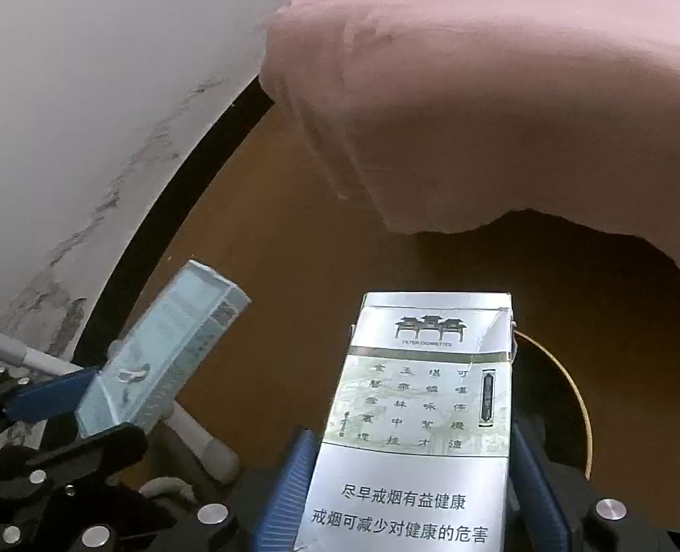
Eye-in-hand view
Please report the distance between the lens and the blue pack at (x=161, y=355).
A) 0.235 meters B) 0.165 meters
B) 0.165 meters

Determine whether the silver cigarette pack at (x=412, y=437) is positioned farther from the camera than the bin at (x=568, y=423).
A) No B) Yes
A) No

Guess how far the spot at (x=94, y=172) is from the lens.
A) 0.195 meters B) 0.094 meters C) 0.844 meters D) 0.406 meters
C) 0.844 meters

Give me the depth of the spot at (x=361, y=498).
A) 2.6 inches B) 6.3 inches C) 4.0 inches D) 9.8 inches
C) 4.0 inches

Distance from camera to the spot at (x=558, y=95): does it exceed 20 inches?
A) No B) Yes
A) No

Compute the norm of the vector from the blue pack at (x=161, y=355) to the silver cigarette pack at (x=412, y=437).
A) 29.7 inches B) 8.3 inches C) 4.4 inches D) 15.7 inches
C) 4.4 inches

